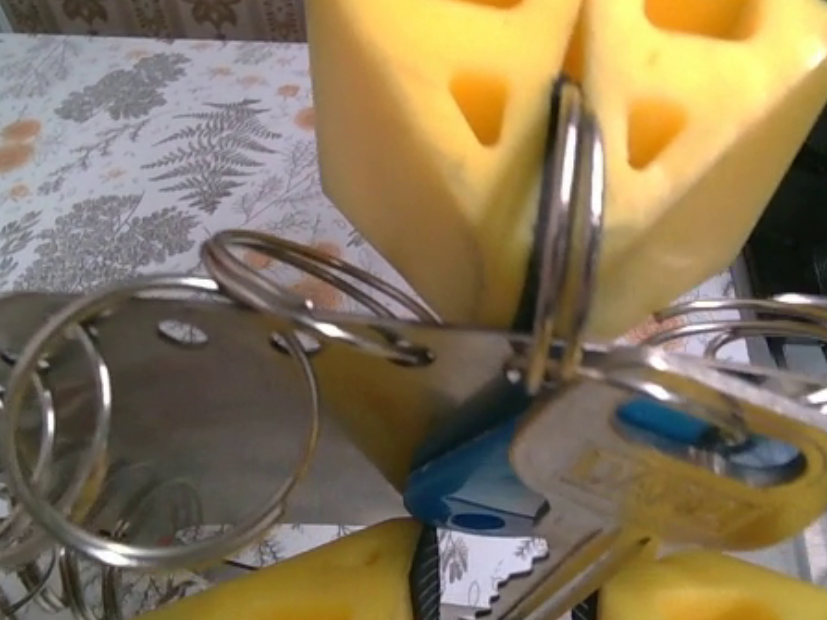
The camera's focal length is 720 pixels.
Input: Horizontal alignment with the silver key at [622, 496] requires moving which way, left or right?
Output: Right.
